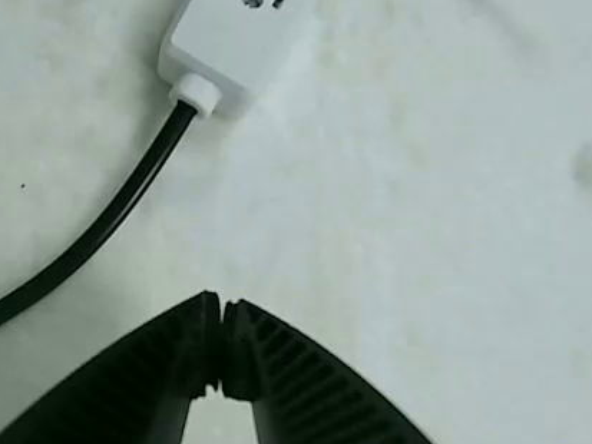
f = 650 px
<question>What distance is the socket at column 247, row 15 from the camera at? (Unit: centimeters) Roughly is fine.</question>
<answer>16 cm</answer>
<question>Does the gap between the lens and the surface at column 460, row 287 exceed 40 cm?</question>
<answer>No</answer>
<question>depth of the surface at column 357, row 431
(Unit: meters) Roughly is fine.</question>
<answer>0.09 m</answer>
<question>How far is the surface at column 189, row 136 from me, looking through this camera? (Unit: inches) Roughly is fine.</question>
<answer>7 in</answer>
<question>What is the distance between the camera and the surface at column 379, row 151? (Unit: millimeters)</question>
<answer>188 mm</answer>
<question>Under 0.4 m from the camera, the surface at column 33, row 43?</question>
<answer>Yes</answer>
